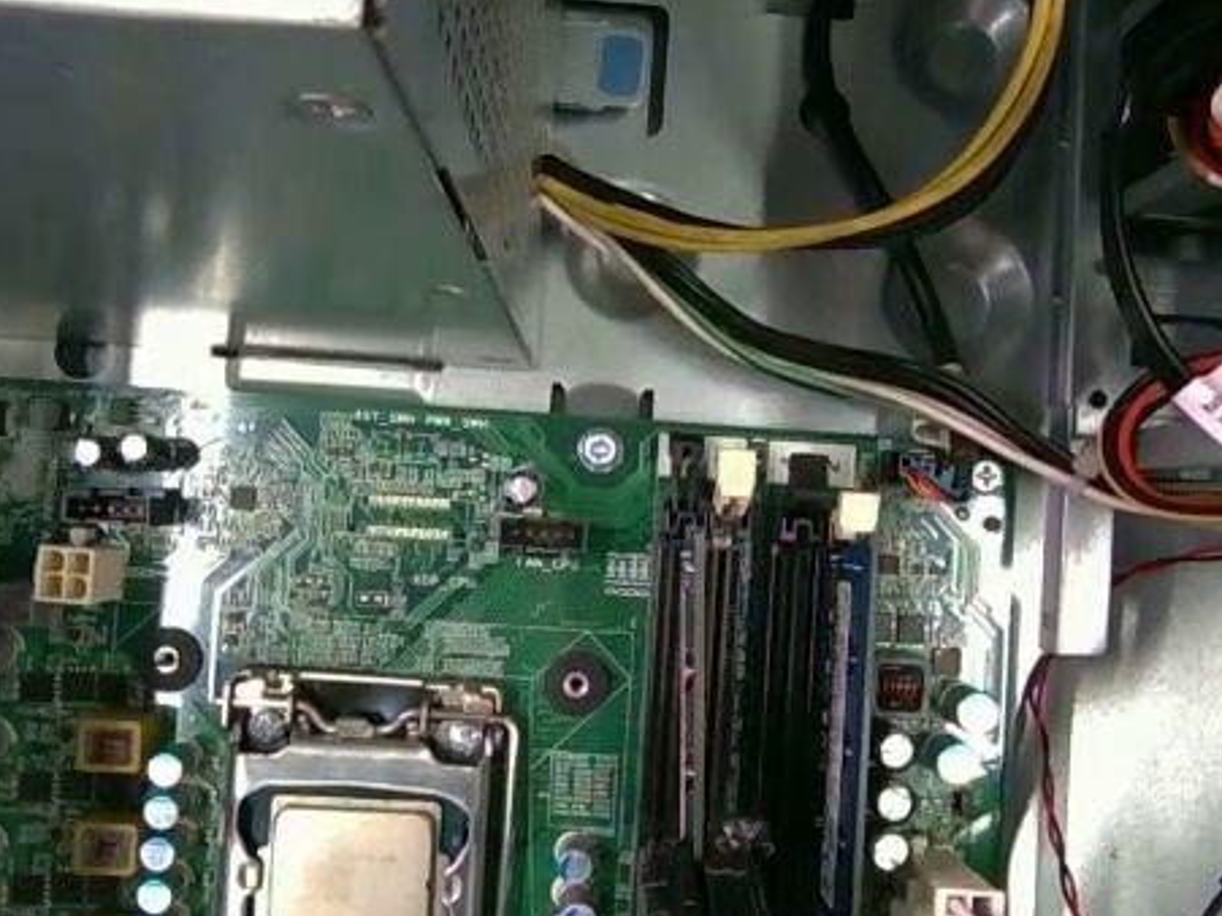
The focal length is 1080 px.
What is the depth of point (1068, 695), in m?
0.215
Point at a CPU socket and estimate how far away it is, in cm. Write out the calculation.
Pixel: (375, 792)
Edges: (226, 853), (502, 866)
Size in the image = √((502 − 226)² + (866 − 853)²) = 276 px
Physical size ≈ 4.9 cm
Distance = focal length × physical size / size in the image = 1080 × 4.9 / 276 = 19.2 cm
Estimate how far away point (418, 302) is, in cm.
14.3
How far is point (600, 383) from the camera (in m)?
0.210
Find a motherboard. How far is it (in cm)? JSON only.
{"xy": [199, 716], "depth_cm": 19.4}
